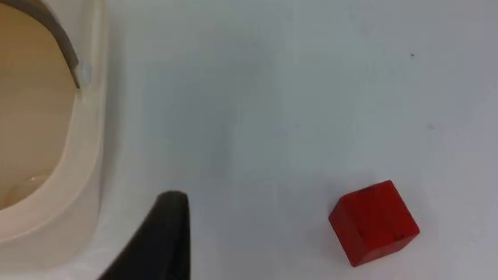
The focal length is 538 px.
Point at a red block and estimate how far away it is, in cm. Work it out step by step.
Position in the image: (373, 223)
Endpoints: (338, 239), (406, 205)
Size in pixels = sqrt((406 - 338)**2 + (239 - 205)**2) = 76 px
Actual size ~ 6.9 cm
Distance = focal length * actual size / size in pixels = 538 * 6.9 / 76 = 48.8 cm
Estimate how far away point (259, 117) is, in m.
0.567
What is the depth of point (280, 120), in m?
0.565
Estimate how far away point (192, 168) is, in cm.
52.9
